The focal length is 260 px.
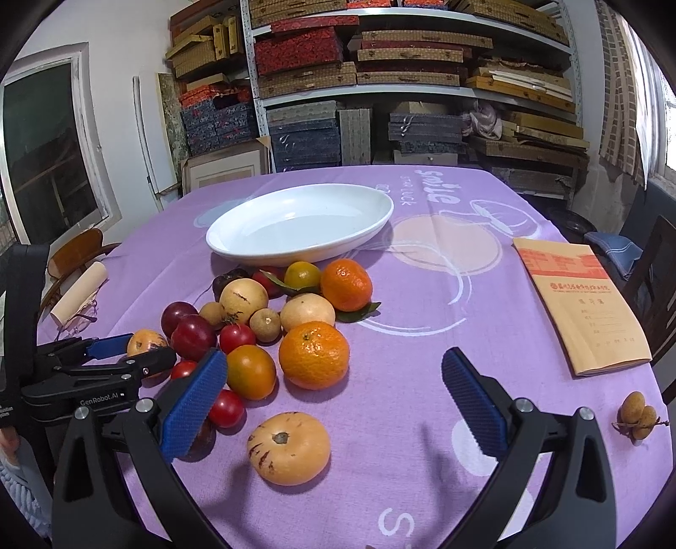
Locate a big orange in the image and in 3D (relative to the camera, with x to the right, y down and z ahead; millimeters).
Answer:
[314,354], at (-12, 47, 155)

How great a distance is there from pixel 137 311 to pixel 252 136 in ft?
4.685

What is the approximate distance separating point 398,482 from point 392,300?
0.163 m

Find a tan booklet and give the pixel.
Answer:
(578, 304)

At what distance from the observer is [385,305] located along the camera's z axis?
236 millimetres

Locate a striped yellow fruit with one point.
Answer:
[290, 447]

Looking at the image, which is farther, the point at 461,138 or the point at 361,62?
the point at 461,138

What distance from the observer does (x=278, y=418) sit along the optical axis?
130mm

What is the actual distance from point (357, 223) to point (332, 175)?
1.074 feet

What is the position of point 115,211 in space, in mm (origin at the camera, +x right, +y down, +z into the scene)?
(-1212, -368, 1026)

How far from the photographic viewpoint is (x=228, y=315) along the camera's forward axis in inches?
7.90

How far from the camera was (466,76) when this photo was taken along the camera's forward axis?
93.6cm

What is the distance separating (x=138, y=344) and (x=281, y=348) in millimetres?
132

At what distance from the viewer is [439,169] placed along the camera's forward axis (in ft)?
2.051

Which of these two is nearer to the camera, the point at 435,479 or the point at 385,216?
the point at 435,479

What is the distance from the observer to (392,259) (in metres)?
0.294

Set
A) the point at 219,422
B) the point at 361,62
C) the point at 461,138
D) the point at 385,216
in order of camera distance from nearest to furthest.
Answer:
the point at 219,422 < the point at 385,216 < the point at 361,62 < the point at 461,138

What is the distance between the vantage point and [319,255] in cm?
25.4

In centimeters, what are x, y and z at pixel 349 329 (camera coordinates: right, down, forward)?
(1.3, 4.4, 21.8)

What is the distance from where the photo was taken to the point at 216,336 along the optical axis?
22.2cm
